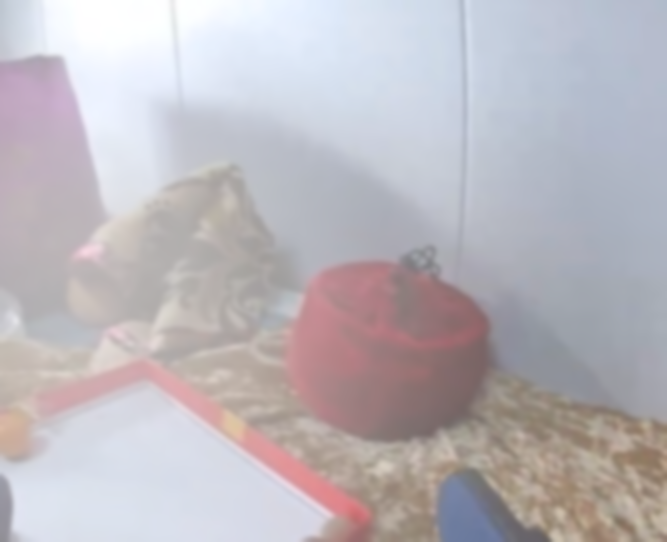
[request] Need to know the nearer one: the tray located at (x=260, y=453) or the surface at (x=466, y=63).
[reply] The tray located at (x=260, y=453)
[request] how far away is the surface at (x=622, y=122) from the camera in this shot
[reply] 38.2 cm
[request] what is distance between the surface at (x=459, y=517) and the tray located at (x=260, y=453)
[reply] 29.2 cm
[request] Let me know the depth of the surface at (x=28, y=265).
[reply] 54.0 cm
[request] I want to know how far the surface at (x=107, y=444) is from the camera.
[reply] 37.5 cm
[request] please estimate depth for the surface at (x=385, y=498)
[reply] 34.5 cm
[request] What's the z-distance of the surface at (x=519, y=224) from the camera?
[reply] 46.3 cm
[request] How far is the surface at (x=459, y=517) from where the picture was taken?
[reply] 9.8 cm
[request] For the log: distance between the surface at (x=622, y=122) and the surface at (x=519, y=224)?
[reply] 13.3 cm
